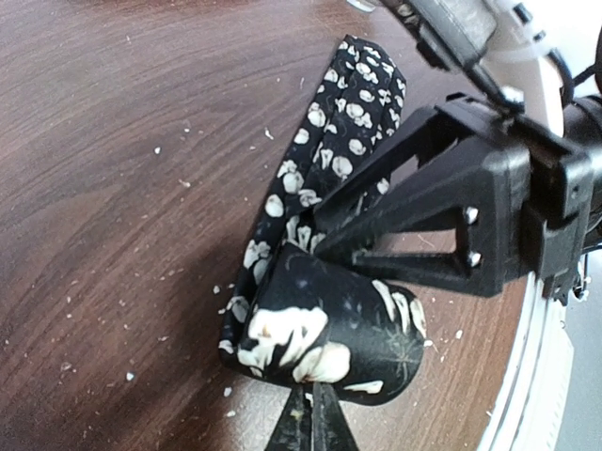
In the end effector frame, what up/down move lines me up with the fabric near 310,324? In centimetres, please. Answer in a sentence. In the gripper frame, the vertical correction needed to align with the fabric near 310,324 is 2.5 centimeters up.
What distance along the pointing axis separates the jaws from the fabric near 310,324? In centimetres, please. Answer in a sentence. Moving straight along its axis, the tool tip reaches the level of the fabric near 310,324 after 0.8 centimeters.
